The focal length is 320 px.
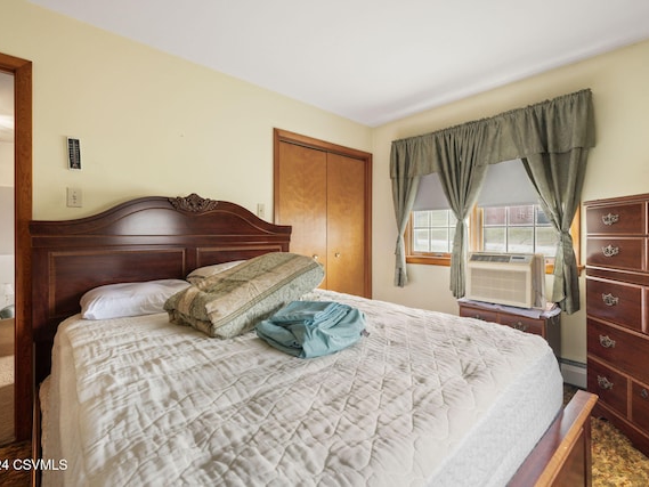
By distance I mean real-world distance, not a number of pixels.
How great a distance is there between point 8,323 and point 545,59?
612 centimetres

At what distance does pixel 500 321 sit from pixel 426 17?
212cm

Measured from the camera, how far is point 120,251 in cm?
204

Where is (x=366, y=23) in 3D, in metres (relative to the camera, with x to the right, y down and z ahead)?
(0.26, -1.38, 2.00)

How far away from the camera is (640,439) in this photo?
1.63 m

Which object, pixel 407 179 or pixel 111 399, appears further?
pixel 407 179

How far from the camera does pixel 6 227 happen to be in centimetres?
401

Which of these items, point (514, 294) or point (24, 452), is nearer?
point (24, 452)

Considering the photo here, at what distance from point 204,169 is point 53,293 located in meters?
1.25

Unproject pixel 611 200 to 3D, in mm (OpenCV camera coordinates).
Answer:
(1625, -245, 1773)

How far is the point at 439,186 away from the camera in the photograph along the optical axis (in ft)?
10.6

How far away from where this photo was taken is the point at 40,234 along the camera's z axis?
5.83ft

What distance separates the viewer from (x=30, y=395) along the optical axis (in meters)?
1.86

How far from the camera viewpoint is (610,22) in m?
1.92

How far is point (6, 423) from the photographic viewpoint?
197cm

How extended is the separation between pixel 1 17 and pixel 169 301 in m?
1.80

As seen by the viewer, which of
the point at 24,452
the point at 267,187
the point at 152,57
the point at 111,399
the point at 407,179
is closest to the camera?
the point at 111,399

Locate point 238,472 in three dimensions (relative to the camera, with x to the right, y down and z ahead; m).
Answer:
(-0.15, 0.40, 0.56)

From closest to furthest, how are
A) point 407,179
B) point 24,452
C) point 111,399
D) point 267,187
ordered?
point 111,399 → point 24,452 → point 267,187 → point 407,179

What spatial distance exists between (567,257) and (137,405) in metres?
2.76

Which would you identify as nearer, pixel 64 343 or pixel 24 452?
pixel 64 343

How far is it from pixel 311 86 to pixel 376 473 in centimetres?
289

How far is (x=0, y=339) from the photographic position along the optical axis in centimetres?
342
